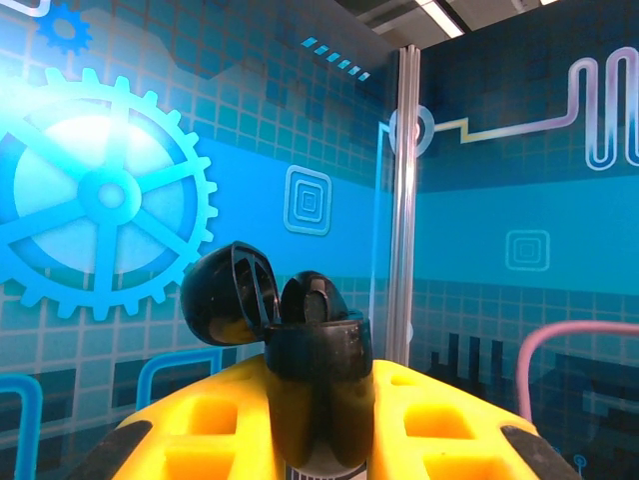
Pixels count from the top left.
In three-dimensional space, how far apart are pixel (109, 354) and the large gear at (100, 194), in cm?
Answer: Approx. 18.9 centimeters.
Is it more than 90 centimeters from the camera to the large gear at (100, 194)? Write 1 for yes and 0 for no.
Answer: 0
Verify: pixel (196, 72) has smaller depth from the camera than the black case at (318, 395). Write 1 for yes and 0 for no.
Answer: 0
Estimate the real-world distance between pixel (608, 320) and the black case at (318, 395). Report lengths in cm.
Answer: Approx. 73.6 centimeters.
